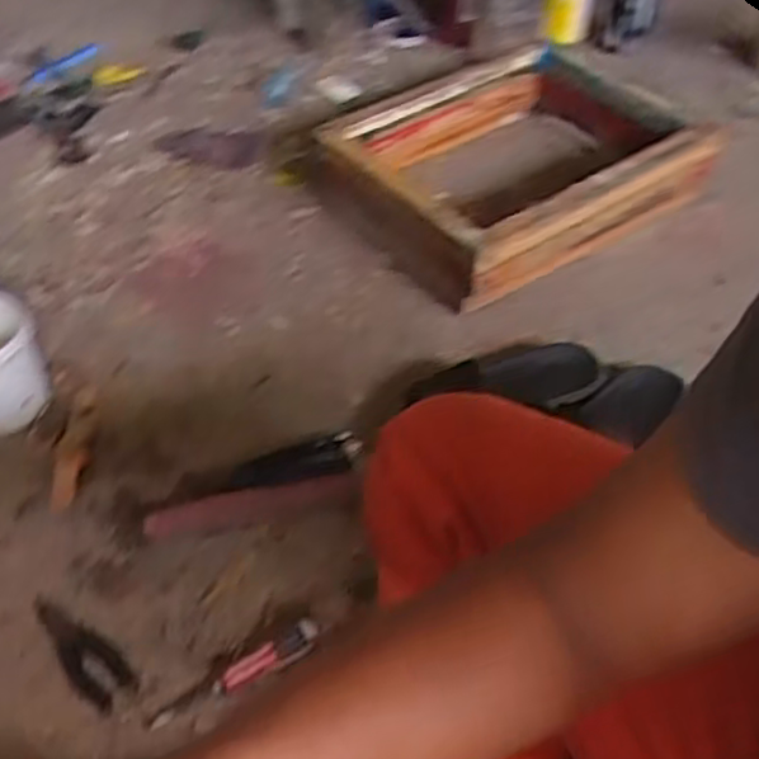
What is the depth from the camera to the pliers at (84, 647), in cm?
90.2
